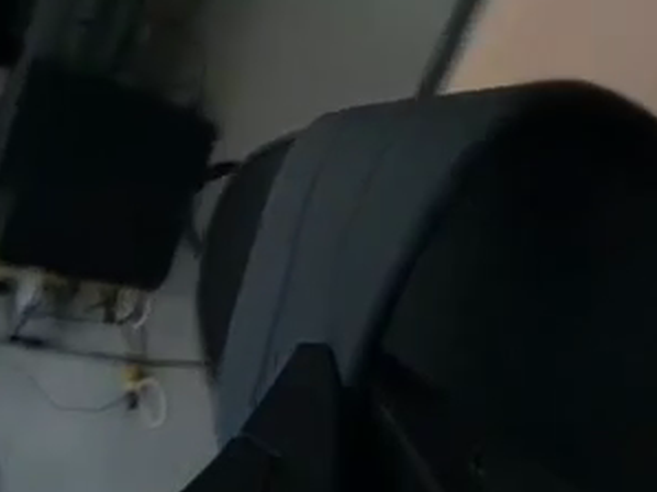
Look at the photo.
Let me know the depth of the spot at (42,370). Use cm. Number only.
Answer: 286
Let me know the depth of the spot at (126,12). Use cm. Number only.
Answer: 262
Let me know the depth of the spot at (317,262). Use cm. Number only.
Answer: 12
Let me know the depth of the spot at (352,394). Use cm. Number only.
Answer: 9
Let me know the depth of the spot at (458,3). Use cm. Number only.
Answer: 156
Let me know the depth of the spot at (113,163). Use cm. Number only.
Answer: 209
